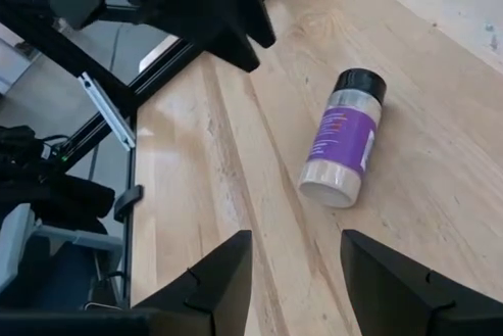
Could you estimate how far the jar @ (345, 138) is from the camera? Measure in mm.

Depth: 252 millimeters.

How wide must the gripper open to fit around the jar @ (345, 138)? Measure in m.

About 0.044 meters.

